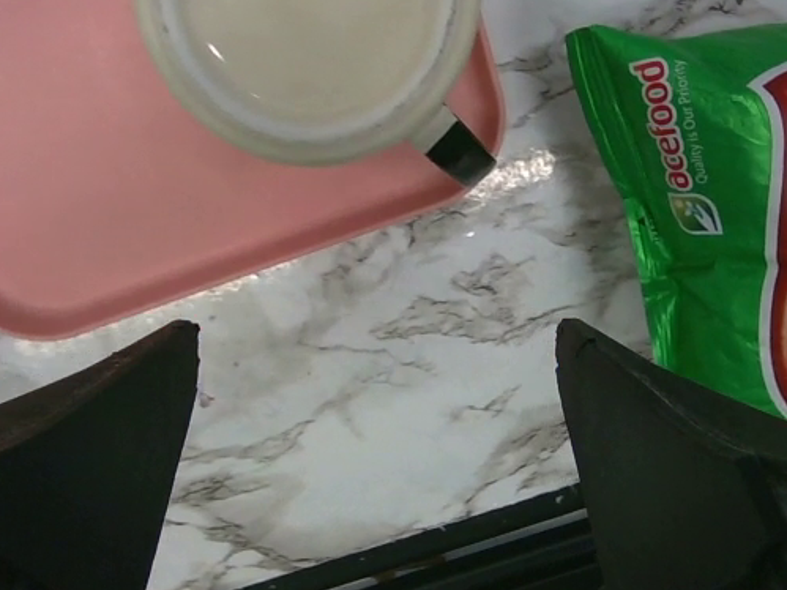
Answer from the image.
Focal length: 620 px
Getting the green snack bag located at (743, 235) to the pink tray located at (35, 156) means moving it which way on screen, right or left?
left

Depth relative to the camera, the white mug located at (305, 7) vs the pink tray located at (35, 156): closer or farther?
closer

If the green snack bag located at (743, 235) had to go to where the white mug located at (305, 7) is, what would the move be in the camera's left/right, up/down and forward/back directions? Report lengths in inches. Use signs: + is right and down and forward.
(-5.1, -2.1, -1.9)

